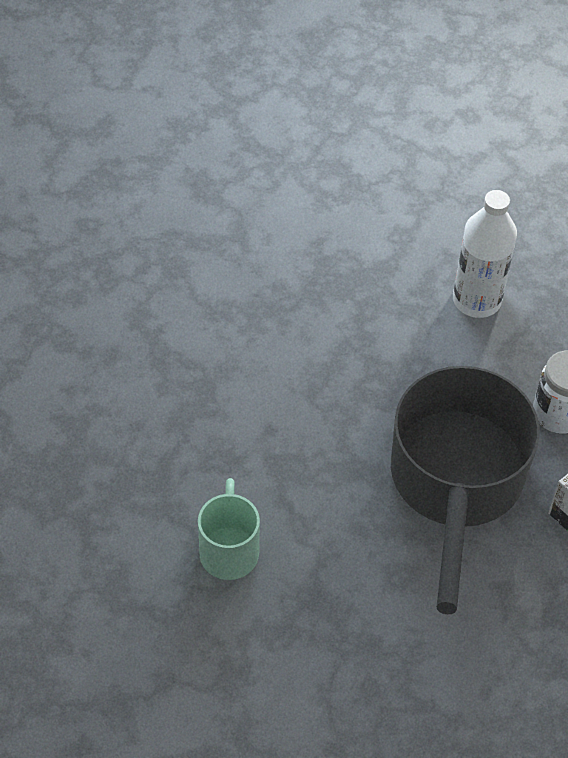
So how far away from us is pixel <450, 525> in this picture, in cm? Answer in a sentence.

It's 175 cm away.

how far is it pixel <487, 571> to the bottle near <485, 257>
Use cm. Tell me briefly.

Best guess: 39 cm.

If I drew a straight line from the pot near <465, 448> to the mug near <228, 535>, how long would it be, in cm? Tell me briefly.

31 cm

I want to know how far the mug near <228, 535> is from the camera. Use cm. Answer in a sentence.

The mug near <228, 535> sits about 185 cm away.

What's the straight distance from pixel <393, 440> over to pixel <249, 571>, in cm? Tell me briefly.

About 23 cm, straight-line.

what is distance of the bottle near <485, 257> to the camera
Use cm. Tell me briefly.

194 cm.

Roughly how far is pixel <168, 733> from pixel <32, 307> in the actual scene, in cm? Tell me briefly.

~61 cm

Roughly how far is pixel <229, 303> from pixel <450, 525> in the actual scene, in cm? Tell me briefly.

47 cm

